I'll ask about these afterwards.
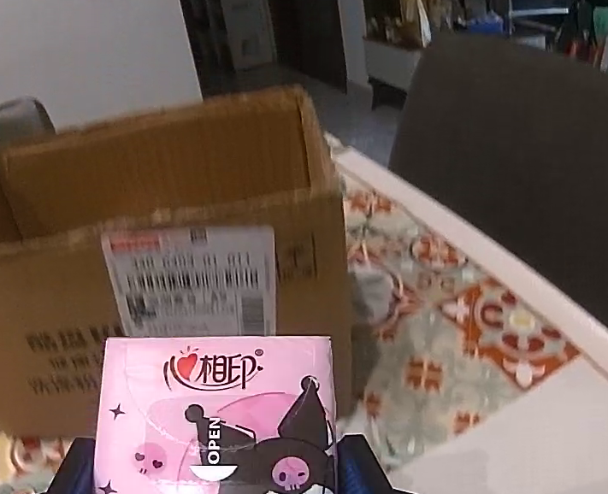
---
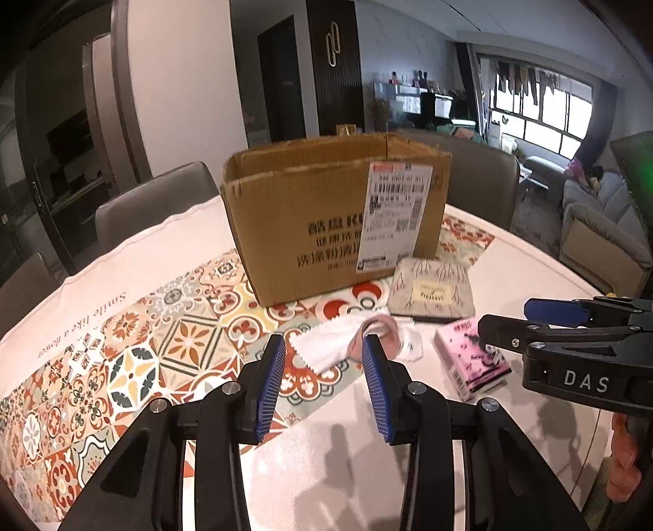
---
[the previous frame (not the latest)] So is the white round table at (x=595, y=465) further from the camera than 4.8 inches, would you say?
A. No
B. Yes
B
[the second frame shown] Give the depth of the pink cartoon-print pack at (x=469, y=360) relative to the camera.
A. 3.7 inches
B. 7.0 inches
B
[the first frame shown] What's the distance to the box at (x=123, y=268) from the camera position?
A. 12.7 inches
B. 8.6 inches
B
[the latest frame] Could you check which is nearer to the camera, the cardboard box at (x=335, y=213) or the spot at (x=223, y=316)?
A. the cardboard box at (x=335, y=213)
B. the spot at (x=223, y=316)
A
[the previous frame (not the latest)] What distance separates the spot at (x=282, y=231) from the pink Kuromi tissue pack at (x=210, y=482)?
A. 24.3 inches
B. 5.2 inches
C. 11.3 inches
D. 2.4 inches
B
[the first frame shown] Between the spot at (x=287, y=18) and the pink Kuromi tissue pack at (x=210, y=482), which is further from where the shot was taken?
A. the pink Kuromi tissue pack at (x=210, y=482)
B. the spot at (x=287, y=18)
B
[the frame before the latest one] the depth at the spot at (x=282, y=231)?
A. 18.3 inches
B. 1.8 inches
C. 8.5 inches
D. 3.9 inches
C
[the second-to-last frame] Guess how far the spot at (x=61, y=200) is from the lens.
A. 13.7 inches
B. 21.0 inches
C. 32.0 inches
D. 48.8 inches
A
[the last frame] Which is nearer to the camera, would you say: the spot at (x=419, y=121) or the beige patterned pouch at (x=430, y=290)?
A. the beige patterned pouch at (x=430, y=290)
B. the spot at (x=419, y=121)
A
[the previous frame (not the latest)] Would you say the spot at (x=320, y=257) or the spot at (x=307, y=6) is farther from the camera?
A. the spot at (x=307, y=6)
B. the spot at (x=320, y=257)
A
